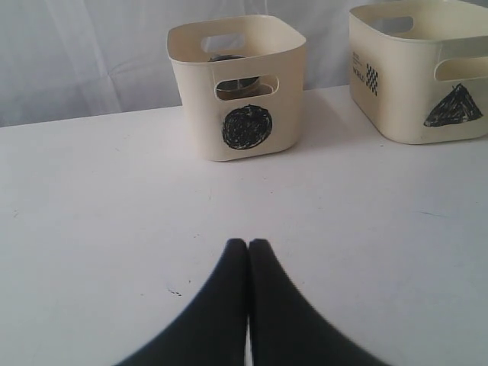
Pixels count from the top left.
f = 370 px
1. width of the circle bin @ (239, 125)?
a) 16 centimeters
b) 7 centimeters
a
